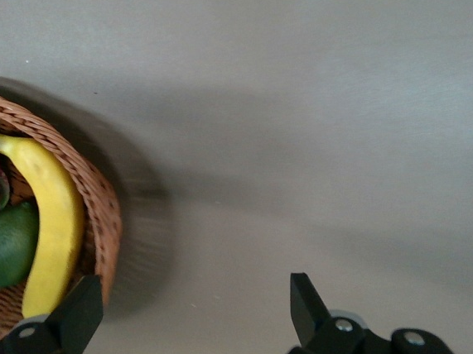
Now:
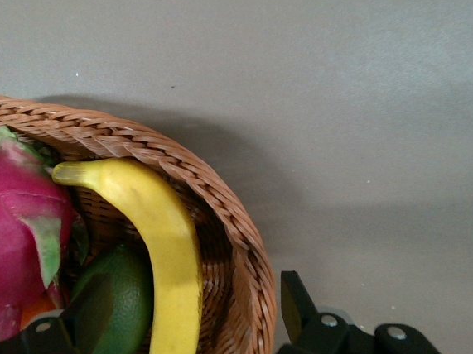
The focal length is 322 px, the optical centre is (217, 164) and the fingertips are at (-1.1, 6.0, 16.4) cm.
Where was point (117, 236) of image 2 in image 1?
[31, 195]
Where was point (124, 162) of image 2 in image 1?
[36, 144]
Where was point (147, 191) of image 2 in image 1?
[46, 169]
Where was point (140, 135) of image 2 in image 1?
[43, 130]
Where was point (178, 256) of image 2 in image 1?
[59, 220]
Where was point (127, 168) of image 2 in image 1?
[36, 149]
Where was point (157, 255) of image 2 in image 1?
[45, 216]
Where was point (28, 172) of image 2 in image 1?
out of view
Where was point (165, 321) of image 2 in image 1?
[40, 264]
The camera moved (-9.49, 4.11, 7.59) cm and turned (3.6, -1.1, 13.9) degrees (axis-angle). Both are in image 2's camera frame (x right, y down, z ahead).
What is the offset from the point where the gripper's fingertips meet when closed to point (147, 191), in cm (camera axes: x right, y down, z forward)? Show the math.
Match in image 1: (46, 169)
Lens distortion: small
Without the rotation = (46, 169) rotated by (-3.6, 1.1, -13.9) degrees = (61, 229)
Shift in x = 61 - 147 = -86 px
Pixels from centre = 61 - 217 = -156 px
Depth = (focal length * move right - pixels from centre * move ahead) / shift = (322 * (-9.49) - (-156) * 7.59) / (-86) = (-3055.78 - (-1184.04)) / (-86) = -1871.74 / (-86) = 21.8 cm
Right of the camera = (x - centre x) * depth / focal length = (147 - 217) * 21.8 / 322 = -4.7 cm
Down from the camera = (y - centre y) * depth / focal length = (191 - 164) * 21.8 / 322 = 1.8 cm
Offset = (right, down, depth) - fingertips = (-4.7, 1.8, 21.8) - (-1.1, 6.0, 16.4) = (-3.6, -4.2, 5.4) cm
Between the fingers? no
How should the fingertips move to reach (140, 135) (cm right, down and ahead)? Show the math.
Match in image 1: (43, 130)
Lens distortion: small
Without the rotation = (43, 130) rotated by (-3.6, 1.1, -13.9) degrees = (50, 192)
Shift in x = 50 - 140 = -90 px
Pixels from centre = 50 - 217 = -167 px
Depth = (focal length * move right - pixels from centre * move ahead) / shift = (322 * (-9.49) - (-167) * 7.59) / (-90) = (-3055.78 - (-1267.53)) / (-90) = -1788.25 / (-90) = 19.9 cm
Right of the camera = (x - centre x) * depth / focal length = (140 - 217) * 19.9 / 322 = -4.8 cm
Down from the camera = (y - centre y) * depth / focal length = (135 - 164) * 19.9 / 322 = -1.8 cm
Offset = (right, down, depth) - fingertips = (-4.8, -1.8, 19.9) - (-1.1, 6.0, 16.4) = (-3.7, -7.8, 3.5) cm
Between the fingers? no
